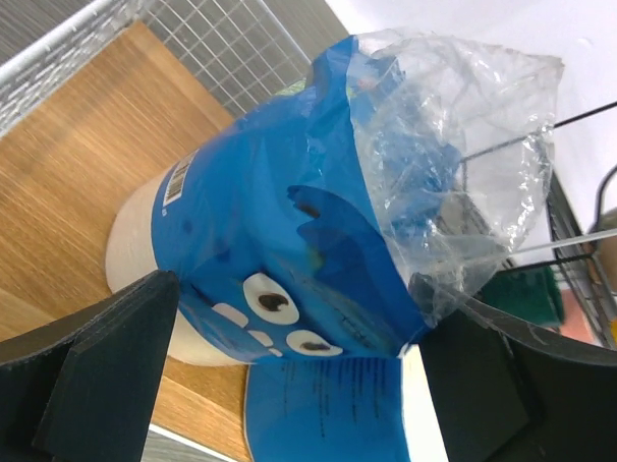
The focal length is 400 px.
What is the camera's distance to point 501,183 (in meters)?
0.096

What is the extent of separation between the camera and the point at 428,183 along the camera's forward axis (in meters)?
0.096

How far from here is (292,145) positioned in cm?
10.4

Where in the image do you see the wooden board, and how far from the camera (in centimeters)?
(67, 193), 19.1 centimeters

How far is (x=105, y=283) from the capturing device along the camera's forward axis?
0.194 m

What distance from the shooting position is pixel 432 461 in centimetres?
16.5

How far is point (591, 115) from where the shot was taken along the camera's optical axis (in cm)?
55.7

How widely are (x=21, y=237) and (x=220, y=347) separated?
0.100m

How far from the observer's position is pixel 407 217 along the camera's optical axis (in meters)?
0.096

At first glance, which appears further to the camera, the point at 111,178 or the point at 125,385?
the point at 111,178

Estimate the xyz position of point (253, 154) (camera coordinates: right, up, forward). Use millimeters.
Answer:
(-16, 22, 115)

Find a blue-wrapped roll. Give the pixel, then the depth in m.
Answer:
(271,223), 0.107 m

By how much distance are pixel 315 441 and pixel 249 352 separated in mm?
65

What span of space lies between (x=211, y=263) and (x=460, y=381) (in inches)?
3.15

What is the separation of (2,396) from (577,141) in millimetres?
716

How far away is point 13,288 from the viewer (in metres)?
0.164

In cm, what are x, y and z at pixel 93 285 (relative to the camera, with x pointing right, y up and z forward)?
(-10.4, -2.6, 18.9)

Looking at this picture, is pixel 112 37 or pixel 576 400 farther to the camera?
pixel 112 37

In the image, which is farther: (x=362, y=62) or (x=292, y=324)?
(x=292, y=324)
